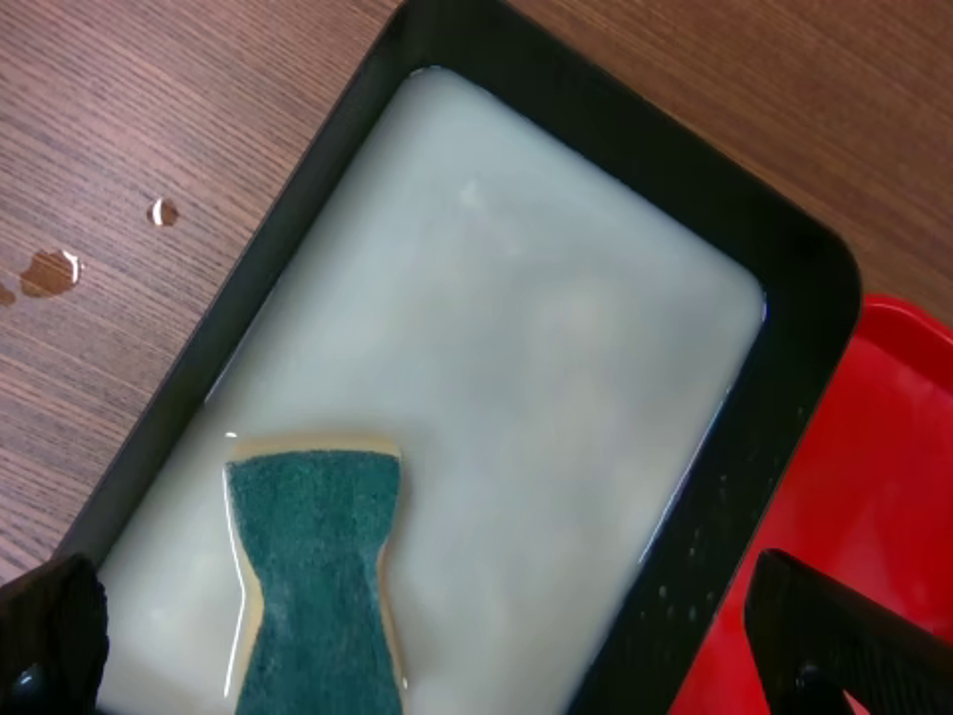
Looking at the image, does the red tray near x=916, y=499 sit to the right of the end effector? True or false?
True.
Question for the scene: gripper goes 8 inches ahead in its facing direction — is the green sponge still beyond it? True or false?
False.
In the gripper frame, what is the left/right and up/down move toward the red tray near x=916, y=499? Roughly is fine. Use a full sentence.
The sideways and vertical offset from the gripper's axis to the red tray near x=916, y=499 is 8 inches to the right and 4 inches down.
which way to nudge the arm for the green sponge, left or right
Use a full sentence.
The lateral correction needed for the green sponge is to the left.
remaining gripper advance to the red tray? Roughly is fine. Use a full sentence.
Counting only the direction the gripper points, the red tray is ahead of the jaw tips by 6 inches.
